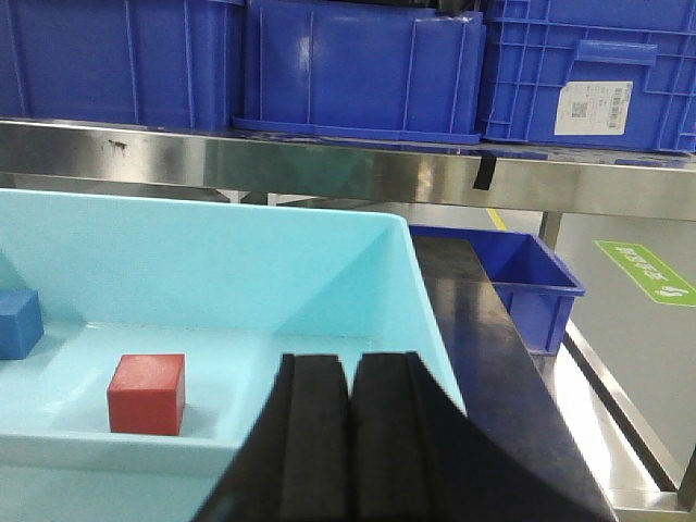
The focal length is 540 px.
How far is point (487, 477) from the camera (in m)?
0.07
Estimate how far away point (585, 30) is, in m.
0.73
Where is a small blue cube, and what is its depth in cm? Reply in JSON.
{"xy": [17, 323], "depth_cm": 34.8}
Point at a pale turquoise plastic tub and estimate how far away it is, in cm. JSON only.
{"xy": [218, 256], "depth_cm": 38.6}
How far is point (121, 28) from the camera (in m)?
0.62
